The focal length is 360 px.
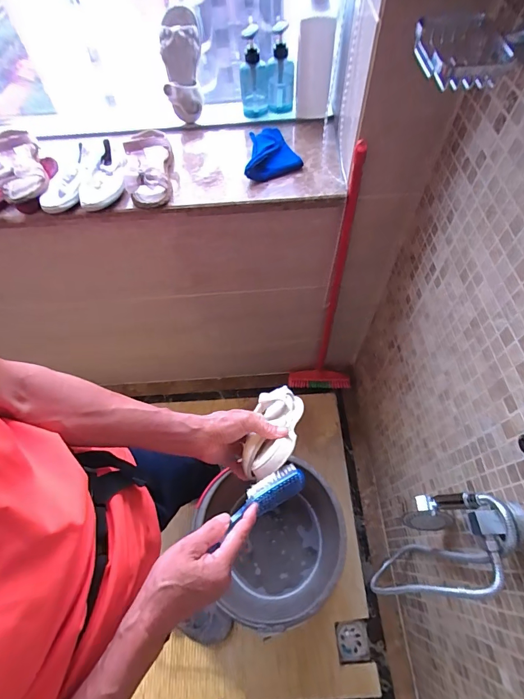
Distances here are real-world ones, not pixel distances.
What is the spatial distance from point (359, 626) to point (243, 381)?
0.869 metres

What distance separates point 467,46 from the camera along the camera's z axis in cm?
42.7

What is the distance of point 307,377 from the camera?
4.639 feet

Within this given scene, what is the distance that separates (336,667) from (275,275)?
3.607 feet

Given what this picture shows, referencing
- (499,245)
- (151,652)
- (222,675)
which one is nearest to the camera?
(151,652)

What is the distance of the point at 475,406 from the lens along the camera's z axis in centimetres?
59.1

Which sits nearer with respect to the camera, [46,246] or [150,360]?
[46,246]

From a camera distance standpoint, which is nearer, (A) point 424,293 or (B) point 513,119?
(B) point 513,119

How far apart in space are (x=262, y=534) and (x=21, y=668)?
59.3cm

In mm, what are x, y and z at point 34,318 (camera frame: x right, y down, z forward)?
(-647, -92, 1021)

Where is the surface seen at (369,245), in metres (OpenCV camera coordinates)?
(0.251, -0.243, 0.818)

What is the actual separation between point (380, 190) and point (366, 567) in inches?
43.10

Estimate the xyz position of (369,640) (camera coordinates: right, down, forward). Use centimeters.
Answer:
(30.6, 82.4, 104.6)

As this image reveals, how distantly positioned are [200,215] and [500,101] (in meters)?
0.522

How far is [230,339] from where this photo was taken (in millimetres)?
1293

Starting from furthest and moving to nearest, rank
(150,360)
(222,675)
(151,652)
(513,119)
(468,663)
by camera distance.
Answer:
(150,360)
(222,675)
(468,663)
(513,119)
(151,652)

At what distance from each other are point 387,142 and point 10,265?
0.862 metres

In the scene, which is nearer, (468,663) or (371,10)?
(371,10)

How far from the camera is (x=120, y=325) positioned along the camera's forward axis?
1.186 meters

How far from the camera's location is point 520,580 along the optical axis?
1.708ft

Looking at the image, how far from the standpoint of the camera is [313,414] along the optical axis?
1.388 meters

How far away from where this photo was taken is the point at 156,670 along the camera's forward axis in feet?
3.417

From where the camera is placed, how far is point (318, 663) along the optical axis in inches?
40.88
